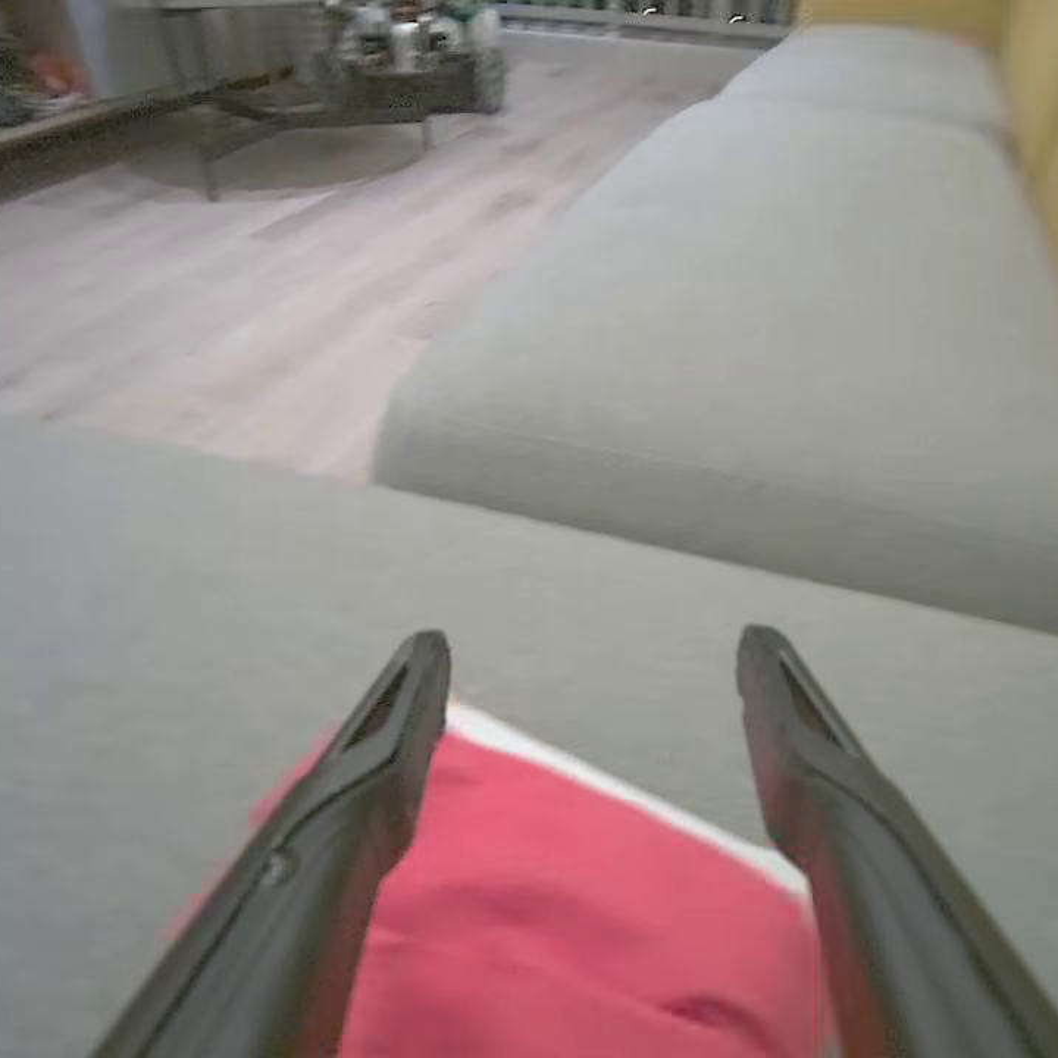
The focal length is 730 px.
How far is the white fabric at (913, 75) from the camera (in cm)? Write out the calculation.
Physical size: about 50.9 cm
Edges: (762, 56), (1001, 87)
Apparent size = sqrt((1001 - 762)^2 + (87 - 56)^2) = 241 px
Distance from the camera = focal length * physical size / apparent size = 730 * 50.9 / 241 = 154.2 cm
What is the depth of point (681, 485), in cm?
48.6
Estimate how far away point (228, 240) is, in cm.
169.9
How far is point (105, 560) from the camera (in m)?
0.342
